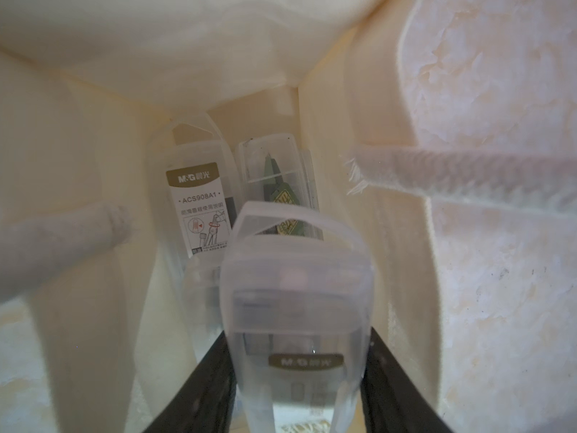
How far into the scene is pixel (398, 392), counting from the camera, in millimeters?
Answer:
66 millimeters
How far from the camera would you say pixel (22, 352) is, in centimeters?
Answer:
18.6 centimeters
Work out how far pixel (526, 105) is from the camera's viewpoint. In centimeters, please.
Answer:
26.5 centimeters
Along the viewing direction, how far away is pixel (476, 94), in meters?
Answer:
0.246 meters
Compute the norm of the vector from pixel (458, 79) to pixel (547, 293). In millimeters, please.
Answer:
310 millimeters
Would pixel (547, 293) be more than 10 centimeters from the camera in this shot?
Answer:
Yes
